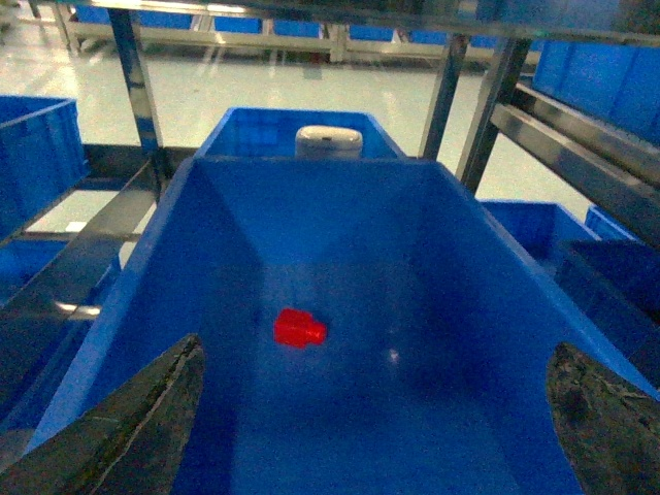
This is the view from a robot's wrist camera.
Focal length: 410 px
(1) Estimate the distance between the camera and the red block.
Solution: Somewhere near 19.3 inches.
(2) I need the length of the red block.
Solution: 2.5 inches.
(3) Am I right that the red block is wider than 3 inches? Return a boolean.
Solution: false
